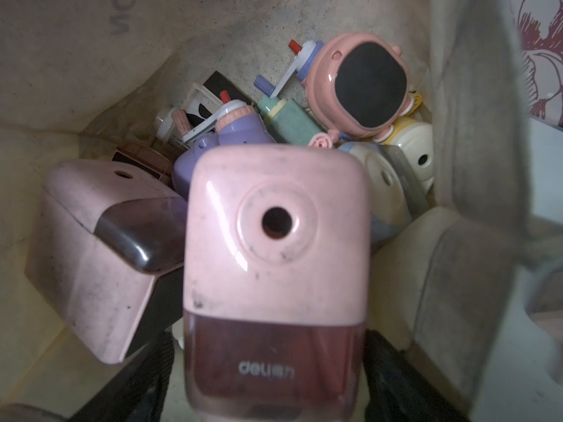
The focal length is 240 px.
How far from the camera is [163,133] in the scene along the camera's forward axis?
21.4cm

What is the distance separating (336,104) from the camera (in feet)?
0.583

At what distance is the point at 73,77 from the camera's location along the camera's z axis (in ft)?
0.421

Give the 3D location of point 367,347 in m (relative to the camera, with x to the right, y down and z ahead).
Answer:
(0.032, 0.048, 0.092)

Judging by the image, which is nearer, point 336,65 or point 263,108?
point 336,65

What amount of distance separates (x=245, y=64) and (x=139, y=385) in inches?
9.27

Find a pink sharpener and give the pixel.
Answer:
(276, 237)

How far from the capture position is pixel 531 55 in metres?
0.332

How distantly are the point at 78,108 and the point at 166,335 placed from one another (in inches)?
5.65

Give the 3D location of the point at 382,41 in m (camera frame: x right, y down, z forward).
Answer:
(0.072, -0.114, 0.173)

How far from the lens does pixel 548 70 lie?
0.330 metres

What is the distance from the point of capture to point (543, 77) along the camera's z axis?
0.337m

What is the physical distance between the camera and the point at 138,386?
0.069 metres

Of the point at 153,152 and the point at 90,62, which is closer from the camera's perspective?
the point at 90,62

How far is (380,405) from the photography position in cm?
8.4

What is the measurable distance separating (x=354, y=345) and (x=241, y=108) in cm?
15.4

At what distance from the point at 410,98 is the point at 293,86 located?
9.9 centimetres

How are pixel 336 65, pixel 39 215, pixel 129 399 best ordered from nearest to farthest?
pixel 129 399 < pixel 39 215 < pixel 336 65
